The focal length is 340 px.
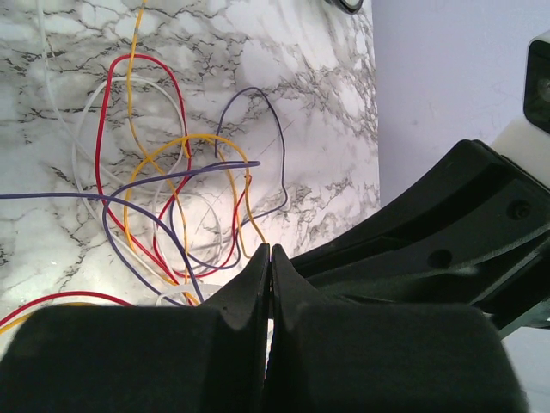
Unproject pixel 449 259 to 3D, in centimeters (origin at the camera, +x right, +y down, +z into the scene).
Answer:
(6.8, 2.0, 13.1)

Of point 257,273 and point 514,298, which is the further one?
point 514,298

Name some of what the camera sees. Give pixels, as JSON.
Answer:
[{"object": "wires", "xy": [172, 181]}]

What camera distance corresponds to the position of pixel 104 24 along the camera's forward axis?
0.187m

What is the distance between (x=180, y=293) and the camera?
0.772 feet

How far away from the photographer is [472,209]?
144 millimetres

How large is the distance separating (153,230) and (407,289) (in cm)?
15.4

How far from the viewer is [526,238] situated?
122mm

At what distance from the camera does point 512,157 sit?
148 millimetres

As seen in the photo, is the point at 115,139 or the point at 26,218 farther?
the point at 115,139

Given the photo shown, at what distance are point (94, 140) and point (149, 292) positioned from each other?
0.097m

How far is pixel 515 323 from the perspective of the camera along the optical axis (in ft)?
0.477

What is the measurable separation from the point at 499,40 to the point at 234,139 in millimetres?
582

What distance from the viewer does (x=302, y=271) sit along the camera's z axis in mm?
159

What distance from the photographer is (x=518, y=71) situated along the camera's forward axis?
0.583 m

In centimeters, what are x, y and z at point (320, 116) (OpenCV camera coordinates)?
(5.8, -11.6, 42.8)

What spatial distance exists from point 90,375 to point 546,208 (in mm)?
147

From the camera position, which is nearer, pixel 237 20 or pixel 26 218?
pixel 26 218
